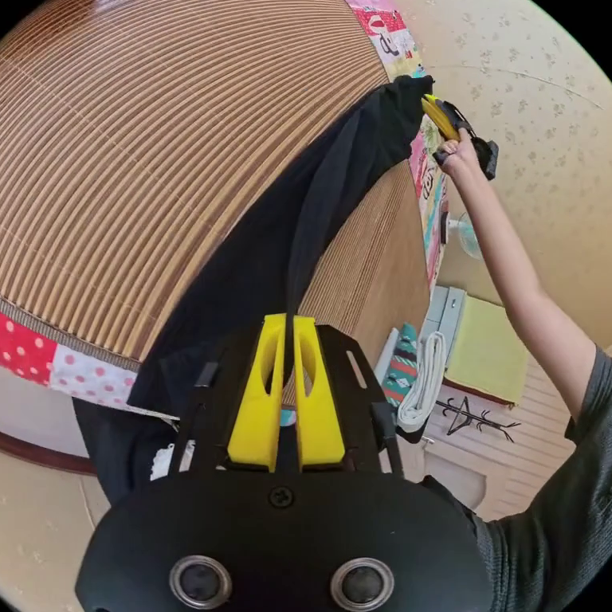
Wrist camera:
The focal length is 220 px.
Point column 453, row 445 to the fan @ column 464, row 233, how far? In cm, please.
About 213.8cm

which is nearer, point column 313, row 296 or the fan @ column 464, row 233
Point column 313, row 296

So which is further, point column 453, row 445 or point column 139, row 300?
Point column 453, row 445

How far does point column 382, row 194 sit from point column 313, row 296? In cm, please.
About 32.0cm

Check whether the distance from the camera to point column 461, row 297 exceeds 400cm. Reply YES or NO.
NO

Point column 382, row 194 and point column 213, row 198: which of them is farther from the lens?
Point column 382, row 194

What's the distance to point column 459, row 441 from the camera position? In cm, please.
About 182.0cm

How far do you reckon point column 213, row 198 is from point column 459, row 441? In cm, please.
About 285.3cm

